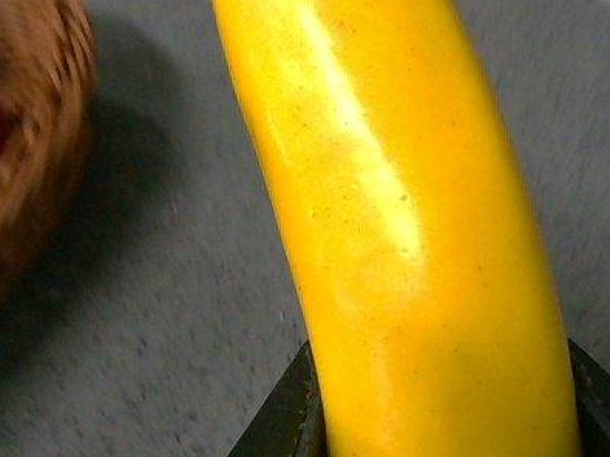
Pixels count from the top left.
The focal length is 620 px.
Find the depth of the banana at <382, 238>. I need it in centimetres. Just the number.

7.4

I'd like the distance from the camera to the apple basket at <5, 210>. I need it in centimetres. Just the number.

24.1

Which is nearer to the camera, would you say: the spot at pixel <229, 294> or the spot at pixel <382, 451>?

spot at pixel <382, 451>

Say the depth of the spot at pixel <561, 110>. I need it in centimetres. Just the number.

28.1

